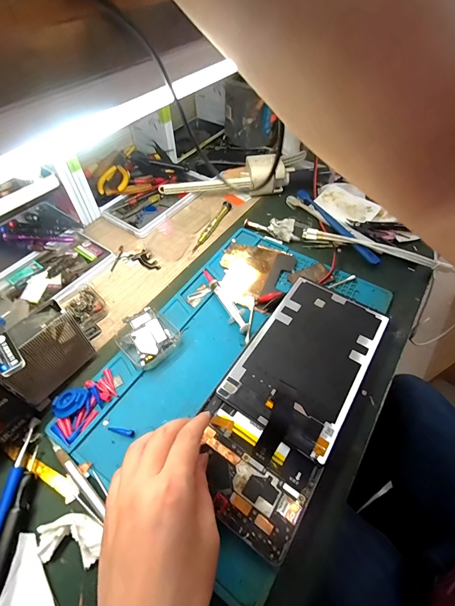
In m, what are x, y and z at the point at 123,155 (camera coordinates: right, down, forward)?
(-0.192, -0.273, 0.550)

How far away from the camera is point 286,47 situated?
164 millimetres

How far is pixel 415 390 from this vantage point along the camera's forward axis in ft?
2.032

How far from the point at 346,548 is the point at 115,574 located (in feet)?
1.208

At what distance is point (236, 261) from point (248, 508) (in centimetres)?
30.1

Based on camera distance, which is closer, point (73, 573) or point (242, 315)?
point (73, 573)

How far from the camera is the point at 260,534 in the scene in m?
0.249

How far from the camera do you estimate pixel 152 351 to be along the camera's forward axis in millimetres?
343

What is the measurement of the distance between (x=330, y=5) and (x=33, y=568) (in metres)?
0.426

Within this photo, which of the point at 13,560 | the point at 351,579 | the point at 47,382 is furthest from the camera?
the point at 351,579

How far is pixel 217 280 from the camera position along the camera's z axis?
42.2 centimetres

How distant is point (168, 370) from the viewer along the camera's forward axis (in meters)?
0.345

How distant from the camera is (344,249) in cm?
46.4

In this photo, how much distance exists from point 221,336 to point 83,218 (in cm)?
31.1

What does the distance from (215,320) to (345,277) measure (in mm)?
200

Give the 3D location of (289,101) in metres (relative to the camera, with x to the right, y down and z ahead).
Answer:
(0.038, -0.123, 0.182)

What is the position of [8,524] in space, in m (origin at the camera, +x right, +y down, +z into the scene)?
(-0.185, 0.187, 0.251)

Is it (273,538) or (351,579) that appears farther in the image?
(351,579)

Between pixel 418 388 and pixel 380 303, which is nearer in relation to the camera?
pixel 380 303

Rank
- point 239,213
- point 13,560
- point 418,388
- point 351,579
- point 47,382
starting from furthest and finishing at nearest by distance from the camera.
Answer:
point 418,388 → point 239,213 → point 351,579 → point 47,382 → point 13,560

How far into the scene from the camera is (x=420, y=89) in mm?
151

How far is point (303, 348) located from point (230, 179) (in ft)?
1.151

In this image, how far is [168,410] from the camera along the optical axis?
31.7cm
